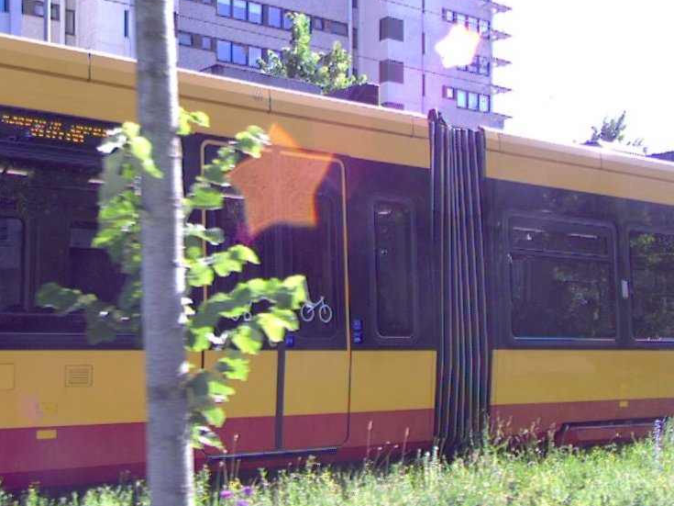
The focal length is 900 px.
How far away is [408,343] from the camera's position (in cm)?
845

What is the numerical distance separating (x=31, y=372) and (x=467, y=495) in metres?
3.18

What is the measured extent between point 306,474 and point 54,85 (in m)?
3.56

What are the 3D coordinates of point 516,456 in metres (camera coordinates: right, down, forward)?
(1.55, 1.75, 8.48)

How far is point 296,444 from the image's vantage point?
7437 mm

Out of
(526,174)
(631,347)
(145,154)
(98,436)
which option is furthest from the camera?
(631,347)

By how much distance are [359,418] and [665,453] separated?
3.22m

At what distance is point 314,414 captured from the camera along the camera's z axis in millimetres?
7608

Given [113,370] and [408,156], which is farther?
[408,156]

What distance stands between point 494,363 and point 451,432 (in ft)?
2.71

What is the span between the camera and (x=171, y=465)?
21.9ft

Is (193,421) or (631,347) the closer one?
(193,421)

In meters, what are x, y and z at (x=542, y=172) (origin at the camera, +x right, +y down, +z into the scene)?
(2.02, -0.78, 9.99)

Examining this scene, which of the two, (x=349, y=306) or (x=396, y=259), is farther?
(x=396, y=259)

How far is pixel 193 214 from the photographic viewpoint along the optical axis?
301 centimetres

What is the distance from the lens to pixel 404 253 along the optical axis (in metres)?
8.50

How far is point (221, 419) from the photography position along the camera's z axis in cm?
314

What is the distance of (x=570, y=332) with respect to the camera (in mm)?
10124

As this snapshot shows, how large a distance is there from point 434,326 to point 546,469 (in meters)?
1.59

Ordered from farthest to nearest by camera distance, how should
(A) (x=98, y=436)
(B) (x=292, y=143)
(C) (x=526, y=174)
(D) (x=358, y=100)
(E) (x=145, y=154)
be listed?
(C) (x=526, y=174) → (D) (x=358, y=100) → (B) (x=292, y=143) → (A) (x=98, y=436) → (E) (x=145, y=154)

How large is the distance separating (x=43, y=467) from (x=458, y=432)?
13.9ft

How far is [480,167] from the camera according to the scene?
30.5ft

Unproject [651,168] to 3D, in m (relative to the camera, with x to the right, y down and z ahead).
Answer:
(3.45, -0.89, 11.37)
